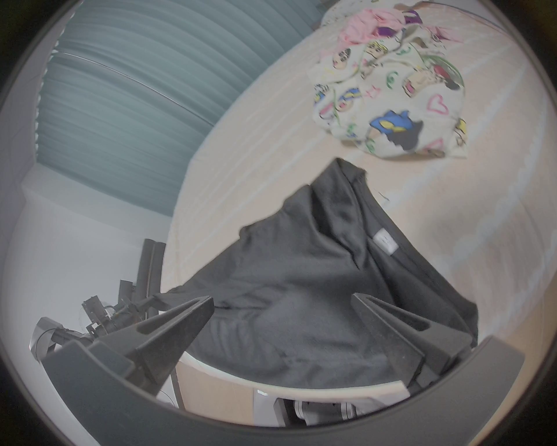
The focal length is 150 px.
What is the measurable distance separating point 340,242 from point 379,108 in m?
0.145

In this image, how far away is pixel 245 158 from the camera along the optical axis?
1.195 feet

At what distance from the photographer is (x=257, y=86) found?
0.670 metres

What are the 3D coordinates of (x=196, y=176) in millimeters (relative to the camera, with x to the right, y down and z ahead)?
(-460, -260, 760)

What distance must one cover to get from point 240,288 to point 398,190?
0.229 m

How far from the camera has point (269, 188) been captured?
0.254m

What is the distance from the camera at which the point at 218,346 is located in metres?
0.199

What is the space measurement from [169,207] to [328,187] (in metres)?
2.636

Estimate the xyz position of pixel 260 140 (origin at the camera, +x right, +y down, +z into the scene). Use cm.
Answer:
(-4.3, -20.4, 34.3)

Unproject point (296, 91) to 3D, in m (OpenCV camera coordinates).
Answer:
(0.048, -0.355, 0.323)

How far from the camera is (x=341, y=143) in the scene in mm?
184

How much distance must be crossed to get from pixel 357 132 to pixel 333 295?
0.160 metres

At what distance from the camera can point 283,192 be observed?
0.228m

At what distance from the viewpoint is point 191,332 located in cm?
6.2

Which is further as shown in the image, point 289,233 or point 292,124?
point 292,124

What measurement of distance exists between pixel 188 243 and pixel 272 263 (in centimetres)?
43.9

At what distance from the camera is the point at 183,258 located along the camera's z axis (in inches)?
18.78

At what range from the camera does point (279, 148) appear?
0.905 ft

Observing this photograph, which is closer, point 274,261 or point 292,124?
point 274,261

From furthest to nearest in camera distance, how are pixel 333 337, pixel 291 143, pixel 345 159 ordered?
pixel 291 143
pixel 345 159
pixel 333 337

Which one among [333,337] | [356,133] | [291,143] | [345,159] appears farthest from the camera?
[291,143]

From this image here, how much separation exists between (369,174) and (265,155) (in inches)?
8.67
